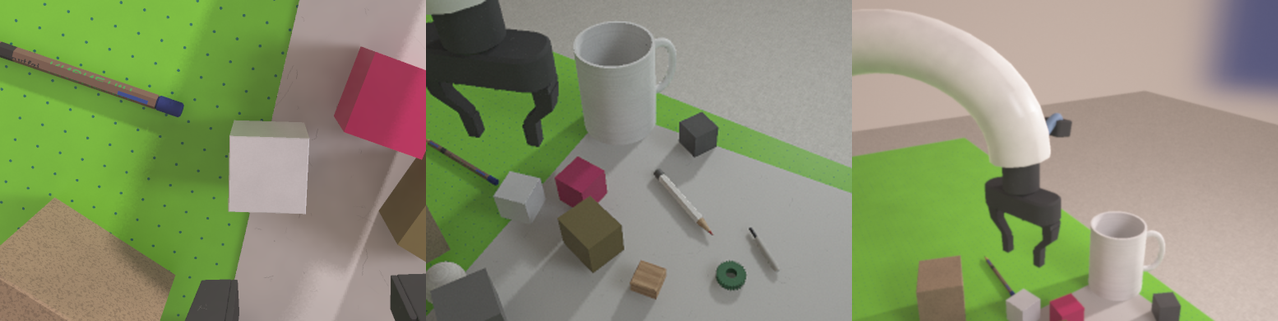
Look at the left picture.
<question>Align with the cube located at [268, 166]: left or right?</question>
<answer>left</answer>
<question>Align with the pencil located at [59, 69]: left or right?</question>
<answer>left</answer>
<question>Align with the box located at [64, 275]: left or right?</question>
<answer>left</answer>
